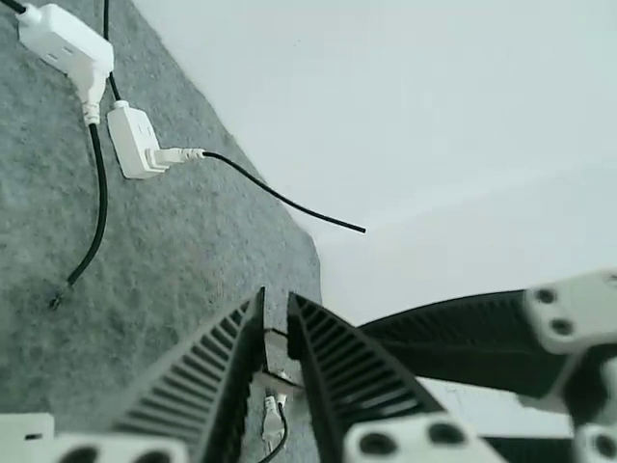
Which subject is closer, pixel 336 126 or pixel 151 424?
pixel 151 424

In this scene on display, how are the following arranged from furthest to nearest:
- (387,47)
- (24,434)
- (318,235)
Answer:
(318,235) > (387,47) > (24,434)

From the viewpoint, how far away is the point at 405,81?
0.460 m

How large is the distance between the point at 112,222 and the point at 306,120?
0.304 meters

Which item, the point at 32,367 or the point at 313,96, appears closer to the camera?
the point at 32,367

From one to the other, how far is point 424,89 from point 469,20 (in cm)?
7.5

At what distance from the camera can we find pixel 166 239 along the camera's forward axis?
27.2 cm

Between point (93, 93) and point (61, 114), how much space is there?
0.021m

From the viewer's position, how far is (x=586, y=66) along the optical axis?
460 mm

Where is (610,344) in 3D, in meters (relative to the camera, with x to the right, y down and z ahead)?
(0.088, 0.033, 0.123)

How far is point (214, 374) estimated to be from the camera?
0.092 m

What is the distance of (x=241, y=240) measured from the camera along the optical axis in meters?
0.378

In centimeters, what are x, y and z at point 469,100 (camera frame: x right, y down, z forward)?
(18.8, -13.9, 48.4)

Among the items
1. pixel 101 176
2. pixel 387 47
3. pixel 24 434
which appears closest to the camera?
pixel 24 434

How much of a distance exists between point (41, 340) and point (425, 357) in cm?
15.0

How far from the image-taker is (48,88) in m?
0.200

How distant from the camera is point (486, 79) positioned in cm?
46.6

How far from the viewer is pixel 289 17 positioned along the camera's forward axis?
39.9 cm

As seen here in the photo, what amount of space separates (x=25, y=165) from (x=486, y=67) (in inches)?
17.13

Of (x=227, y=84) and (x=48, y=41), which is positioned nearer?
(x=48, y=41)

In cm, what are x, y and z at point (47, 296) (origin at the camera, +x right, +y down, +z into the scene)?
(-10.6, 2.9, 18.5)

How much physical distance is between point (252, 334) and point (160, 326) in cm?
15.7

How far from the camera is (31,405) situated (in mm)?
172
